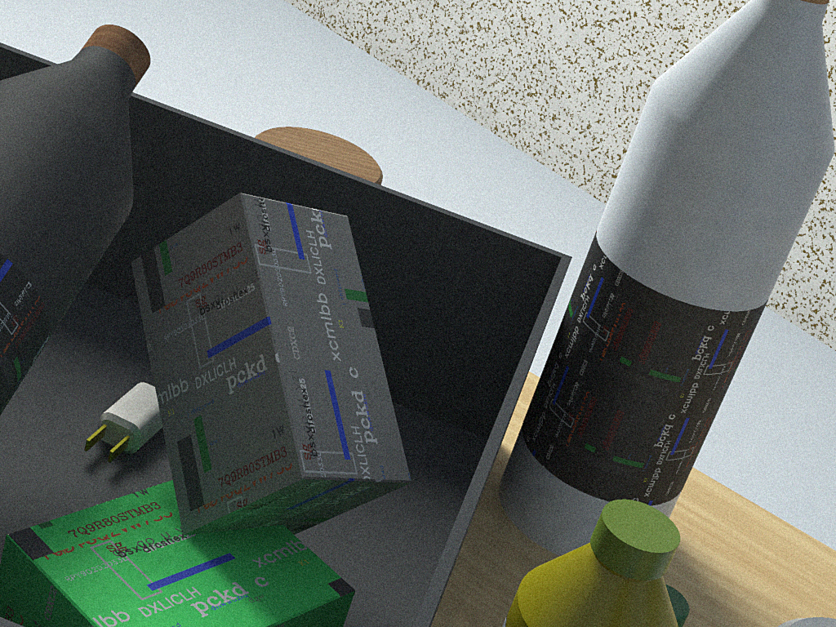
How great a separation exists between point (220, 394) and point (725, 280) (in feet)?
0.775

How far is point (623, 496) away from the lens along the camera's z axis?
2.617 ft

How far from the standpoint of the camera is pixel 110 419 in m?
0.777

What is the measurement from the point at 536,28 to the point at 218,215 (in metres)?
2.932

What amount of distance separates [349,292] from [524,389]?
0.885ft

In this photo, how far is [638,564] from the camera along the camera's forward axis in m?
0.581

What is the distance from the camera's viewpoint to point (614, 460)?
78.8 cm

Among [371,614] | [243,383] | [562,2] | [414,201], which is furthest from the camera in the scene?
[562,2]

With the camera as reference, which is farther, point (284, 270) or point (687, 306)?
point (687, 306)

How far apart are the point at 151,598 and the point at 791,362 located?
2.601 m

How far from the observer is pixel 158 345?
69.7 centimetres

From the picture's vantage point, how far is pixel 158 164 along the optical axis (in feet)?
2.834

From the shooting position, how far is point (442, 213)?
83.7cm

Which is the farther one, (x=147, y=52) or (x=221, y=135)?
(x=221, y=135)

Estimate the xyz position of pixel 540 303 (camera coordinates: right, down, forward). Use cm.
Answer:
(6.4, -0.5, 84.5)

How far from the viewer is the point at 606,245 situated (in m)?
0.764

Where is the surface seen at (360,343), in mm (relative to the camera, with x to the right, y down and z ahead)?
(-24, 13, 694)

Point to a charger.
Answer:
[128,421]
